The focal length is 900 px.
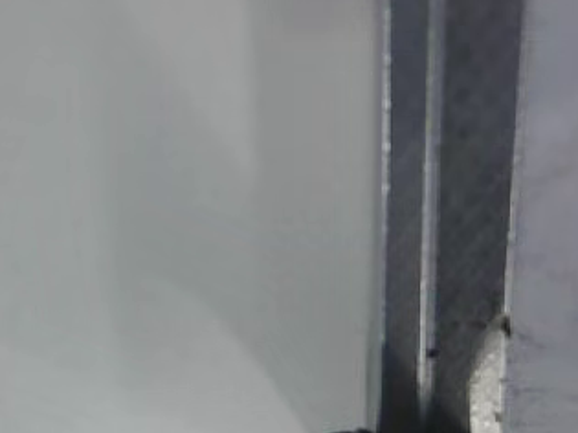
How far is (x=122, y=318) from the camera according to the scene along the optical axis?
0.384ft

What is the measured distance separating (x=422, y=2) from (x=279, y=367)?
0.162 feet

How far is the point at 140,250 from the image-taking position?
114mm

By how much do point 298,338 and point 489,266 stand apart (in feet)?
0.086

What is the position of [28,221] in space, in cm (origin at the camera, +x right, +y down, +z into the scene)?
(-3.1, 0.1, 11.4)

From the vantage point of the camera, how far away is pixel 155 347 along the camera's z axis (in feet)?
0.387

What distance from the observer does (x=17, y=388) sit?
0.121 metres

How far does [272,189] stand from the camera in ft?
0.361

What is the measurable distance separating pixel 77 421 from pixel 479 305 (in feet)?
0.181

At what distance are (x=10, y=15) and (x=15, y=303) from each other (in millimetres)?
35

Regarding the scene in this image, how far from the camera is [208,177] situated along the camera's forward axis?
4.36 inches

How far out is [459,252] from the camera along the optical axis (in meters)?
0.106

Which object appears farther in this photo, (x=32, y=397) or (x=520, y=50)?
(x=32, y=397)

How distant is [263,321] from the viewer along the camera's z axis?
0.115m

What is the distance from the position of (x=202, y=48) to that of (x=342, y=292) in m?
0.034

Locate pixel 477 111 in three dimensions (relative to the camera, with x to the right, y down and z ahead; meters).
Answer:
(0.021, -0.012, 0.101)

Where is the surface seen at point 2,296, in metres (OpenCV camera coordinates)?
(-0.035, 0.010, 0.117)

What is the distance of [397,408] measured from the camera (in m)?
0.113
